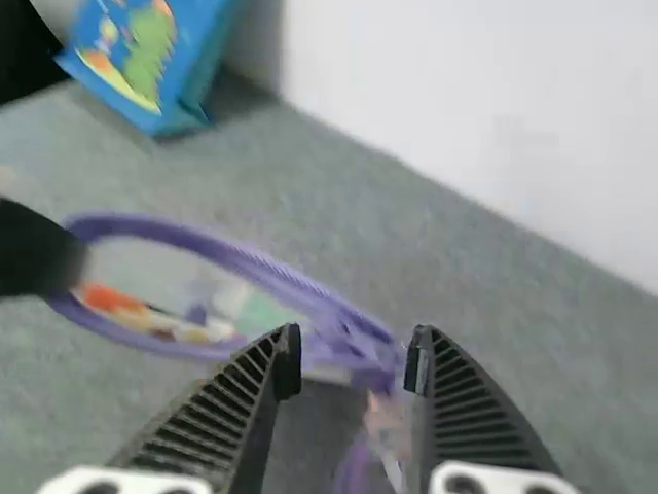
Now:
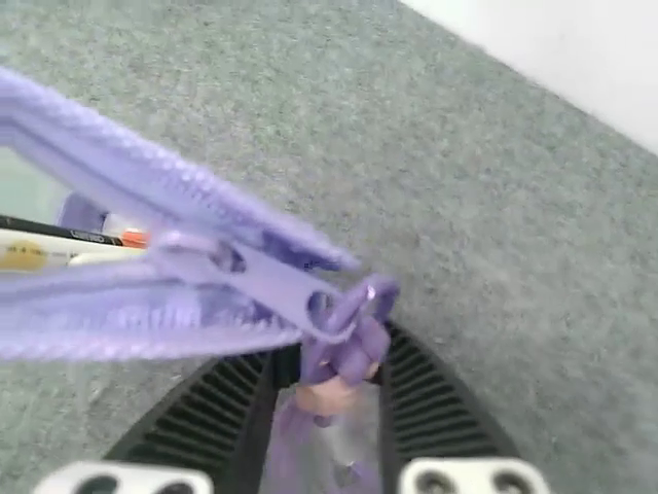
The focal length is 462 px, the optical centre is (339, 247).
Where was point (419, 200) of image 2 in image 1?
[433, 312]
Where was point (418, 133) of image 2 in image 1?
[430, 262]
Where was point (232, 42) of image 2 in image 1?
[291, 198]
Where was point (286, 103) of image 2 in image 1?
[330, 240]
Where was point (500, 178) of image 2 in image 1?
[494, 296]
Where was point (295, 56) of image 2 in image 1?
[336, 207]
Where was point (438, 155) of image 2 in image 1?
[444, 278]
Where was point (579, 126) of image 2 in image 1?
[555, 257]
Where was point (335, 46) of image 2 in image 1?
[365, 200]
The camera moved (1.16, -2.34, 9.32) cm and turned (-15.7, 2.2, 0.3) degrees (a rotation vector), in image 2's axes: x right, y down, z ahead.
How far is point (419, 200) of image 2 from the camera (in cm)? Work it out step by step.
Same point in image 1: (433, 312)
Lens distortion: small
With the camera's turn undone = (433, 312) rotated by (15.7, -2.2, -0.3) degrees = (415, 184)
Parallax in y = 184 - 200 = -16 px
Pixels from centre = 184 - 247 = -63 px
Depth = (focal length × move down - pixels from centre × move ahead) / parallax = (462 × (-2.34) - (-63) × 9.32) / (-16) = (-1081.08 - (-587.16)) / (-16) = -493.92 / (-16) = 30.9 cm
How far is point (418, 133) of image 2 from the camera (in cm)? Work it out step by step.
Same point in image 1: (430, 262)
Lens distortion: small
With the camera's turn undone = (430, 262) rotated by (15.7, -2.2, -0.3) degrees = (414, 133)
Parallax in x = 414 - 418 = -4 px, too small to triangulate
Estimated depth ≈ 32.4 cm
